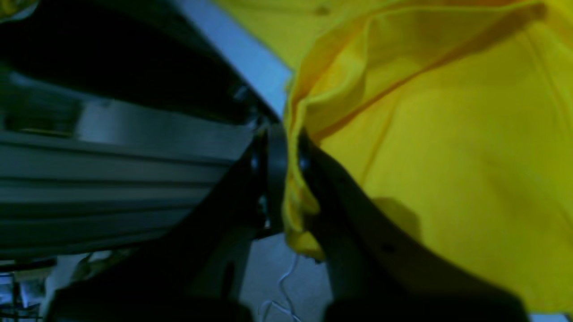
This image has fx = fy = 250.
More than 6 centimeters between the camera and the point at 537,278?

Yes.

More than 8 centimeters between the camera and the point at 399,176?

Yes.

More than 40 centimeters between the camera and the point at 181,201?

No.

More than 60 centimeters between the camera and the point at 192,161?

No.

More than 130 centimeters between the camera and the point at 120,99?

No.

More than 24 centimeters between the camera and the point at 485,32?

No.

